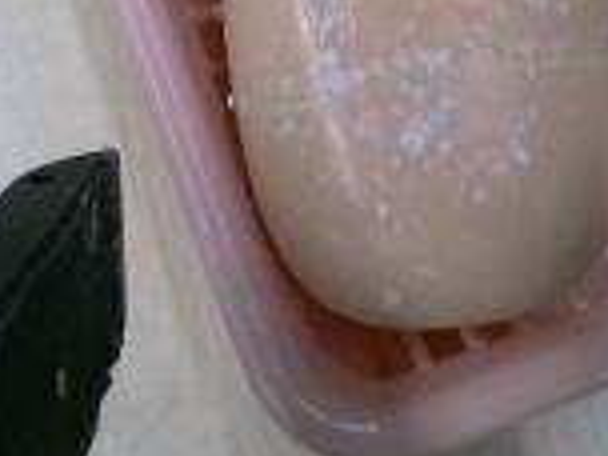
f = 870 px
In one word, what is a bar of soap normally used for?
Washing
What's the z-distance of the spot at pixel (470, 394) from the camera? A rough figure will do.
approximately 126 millimetres
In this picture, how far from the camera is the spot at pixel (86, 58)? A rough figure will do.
approximately 161 millimetres
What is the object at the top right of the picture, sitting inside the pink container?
It is a peach-coloured bar of soap.
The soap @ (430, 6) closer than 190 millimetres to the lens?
yes
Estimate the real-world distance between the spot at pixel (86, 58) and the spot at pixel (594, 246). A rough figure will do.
approximately 96 millimetres
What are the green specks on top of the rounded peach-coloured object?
The specks are white, not green.
